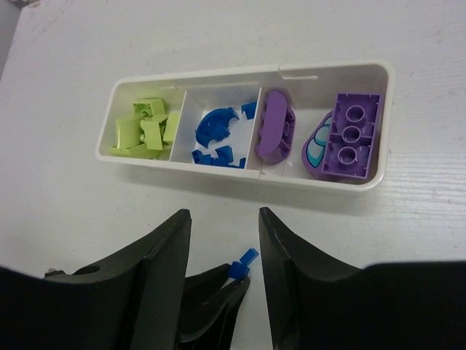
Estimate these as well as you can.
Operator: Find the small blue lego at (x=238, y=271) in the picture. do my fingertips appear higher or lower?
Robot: Higher
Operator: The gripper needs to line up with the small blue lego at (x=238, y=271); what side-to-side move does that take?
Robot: Right by 9 millimetres
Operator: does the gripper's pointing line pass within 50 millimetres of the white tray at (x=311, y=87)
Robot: Nope
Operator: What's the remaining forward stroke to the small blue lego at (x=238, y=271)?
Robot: 26 millimetres
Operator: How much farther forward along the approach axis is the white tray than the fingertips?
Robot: 139 millimetres
